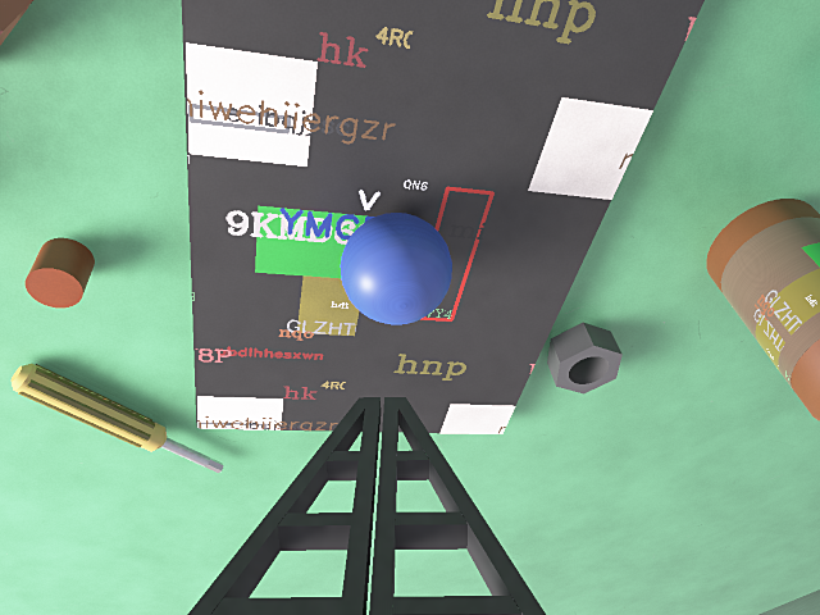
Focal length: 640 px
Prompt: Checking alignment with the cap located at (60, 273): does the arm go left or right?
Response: left

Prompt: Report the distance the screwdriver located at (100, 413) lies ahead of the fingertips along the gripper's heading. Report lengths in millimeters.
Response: ~138mm

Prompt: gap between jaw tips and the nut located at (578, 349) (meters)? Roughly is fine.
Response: ~0.19m

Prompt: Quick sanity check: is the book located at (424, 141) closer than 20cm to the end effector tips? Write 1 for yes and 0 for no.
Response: 1

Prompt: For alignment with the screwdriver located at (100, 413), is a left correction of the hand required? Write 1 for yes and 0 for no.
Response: 1

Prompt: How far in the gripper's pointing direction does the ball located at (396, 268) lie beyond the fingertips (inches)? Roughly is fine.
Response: ~3in

